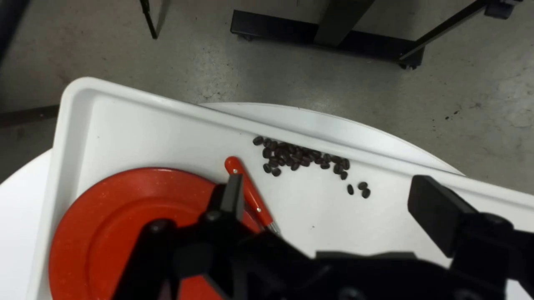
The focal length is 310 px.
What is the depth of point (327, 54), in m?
1.035
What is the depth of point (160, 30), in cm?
108.6
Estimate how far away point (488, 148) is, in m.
1.026
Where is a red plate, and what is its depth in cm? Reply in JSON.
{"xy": [143, 195], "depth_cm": 33.2}
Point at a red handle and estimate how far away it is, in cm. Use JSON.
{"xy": [232, 163], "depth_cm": 32.7}
